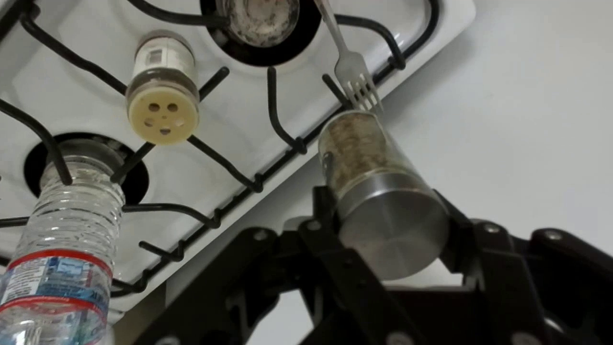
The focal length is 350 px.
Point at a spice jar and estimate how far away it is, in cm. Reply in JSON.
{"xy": [376, 187], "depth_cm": 13.1}
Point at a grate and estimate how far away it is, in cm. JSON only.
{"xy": [272, 101], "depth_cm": 28.3}
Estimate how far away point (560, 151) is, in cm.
35.0
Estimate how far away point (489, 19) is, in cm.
35.4
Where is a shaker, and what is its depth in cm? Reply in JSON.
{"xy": [163, 81], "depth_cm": 20.7}
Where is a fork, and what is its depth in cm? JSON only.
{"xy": [352, 67], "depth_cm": 29.5}
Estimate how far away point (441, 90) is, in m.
0.37
